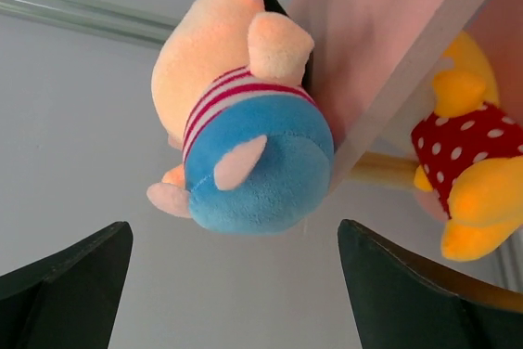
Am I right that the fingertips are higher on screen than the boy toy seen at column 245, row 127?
No.
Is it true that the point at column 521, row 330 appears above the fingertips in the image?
No.
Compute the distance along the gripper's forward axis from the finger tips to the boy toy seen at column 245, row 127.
3.5 centimeters forward.
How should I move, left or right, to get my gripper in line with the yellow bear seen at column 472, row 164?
Should be right.
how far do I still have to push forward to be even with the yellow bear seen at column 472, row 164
Around 7.2 centimeters to go.
